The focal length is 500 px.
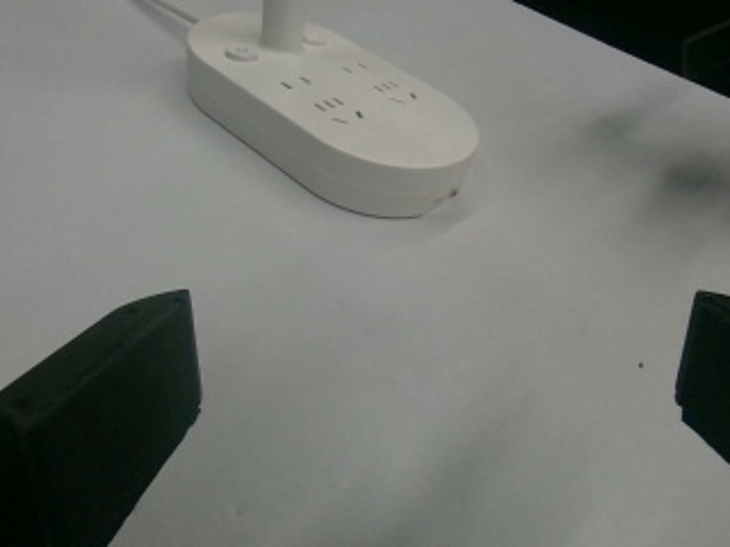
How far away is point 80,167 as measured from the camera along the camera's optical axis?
0.22m

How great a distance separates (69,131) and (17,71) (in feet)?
0.20

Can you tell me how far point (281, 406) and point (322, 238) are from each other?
84 millimetres

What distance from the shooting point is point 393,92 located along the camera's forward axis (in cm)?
26.7

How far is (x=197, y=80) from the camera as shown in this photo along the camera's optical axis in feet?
0.87

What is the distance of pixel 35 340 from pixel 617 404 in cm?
20.6

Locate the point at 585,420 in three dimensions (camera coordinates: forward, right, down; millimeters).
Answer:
(178, 82, 55)

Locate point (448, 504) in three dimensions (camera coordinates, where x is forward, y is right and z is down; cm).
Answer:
(14.9, 2.5, 7.0)

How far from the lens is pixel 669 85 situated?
1.517 ft

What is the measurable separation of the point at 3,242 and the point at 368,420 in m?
0.15

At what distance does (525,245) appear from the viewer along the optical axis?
24.6 cm

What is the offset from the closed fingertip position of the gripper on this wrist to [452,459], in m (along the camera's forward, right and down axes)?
(0.046, 0.013, 0.053)

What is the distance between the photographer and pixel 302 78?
0.844 feet

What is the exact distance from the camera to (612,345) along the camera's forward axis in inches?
8.18

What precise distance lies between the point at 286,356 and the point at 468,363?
2.69 inches

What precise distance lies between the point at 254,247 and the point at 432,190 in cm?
8.5

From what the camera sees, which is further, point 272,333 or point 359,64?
point 359,64

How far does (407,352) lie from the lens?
0.611 ft

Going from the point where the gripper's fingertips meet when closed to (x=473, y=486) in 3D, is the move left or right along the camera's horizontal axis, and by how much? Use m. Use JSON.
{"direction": "right", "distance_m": 0.018}

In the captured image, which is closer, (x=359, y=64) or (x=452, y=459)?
(x=452, y=459)

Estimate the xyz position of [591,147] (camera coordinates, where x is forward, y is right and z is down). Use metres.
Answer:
(0.340, 0.160, -0.089)

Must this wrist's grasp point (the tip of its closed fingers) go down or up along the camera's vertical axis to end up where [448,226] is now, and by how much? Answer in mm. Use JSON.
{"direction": "up", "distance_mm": 31}

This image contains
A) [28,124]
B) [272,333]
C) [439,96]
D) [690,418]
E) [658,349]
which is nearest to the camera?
[690,418]

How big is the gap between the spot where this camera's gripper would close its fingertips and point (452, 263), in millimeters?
117

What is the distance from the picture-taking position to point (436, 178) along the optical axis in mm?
227

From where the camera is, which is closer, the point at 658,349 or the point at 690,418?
the point at 690,418

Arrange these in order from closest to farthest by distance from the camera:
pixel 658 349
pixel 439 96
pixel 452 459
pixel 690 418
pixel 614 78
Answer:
pixel 690 418, pixel 452 459, pixel 658 349, pixel 439 96, pixel 614 78
